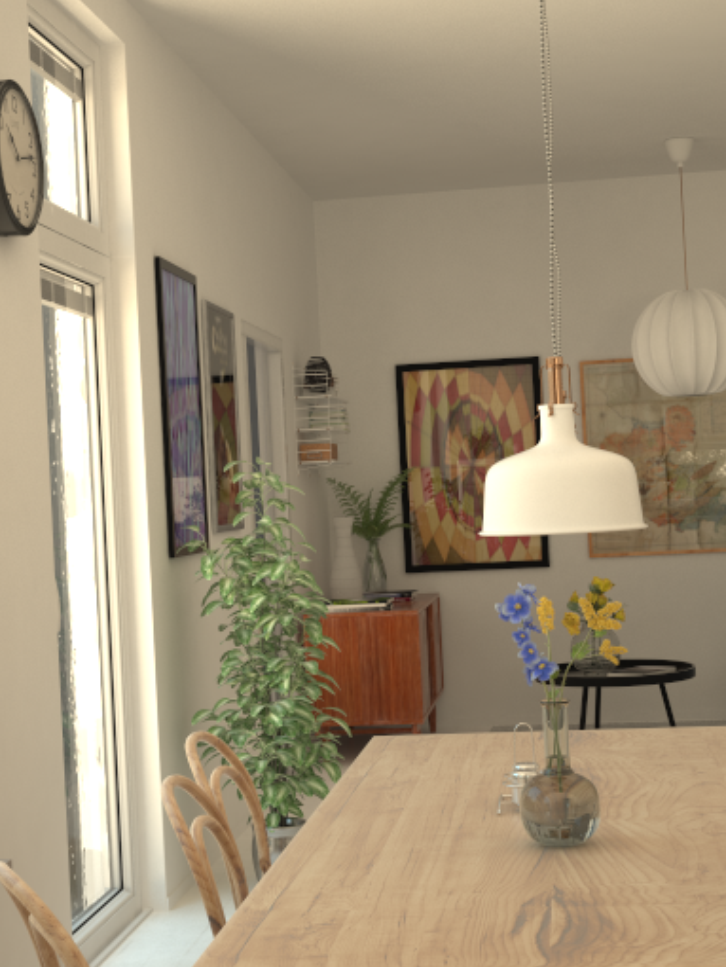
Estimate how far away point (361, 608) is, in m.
8.037
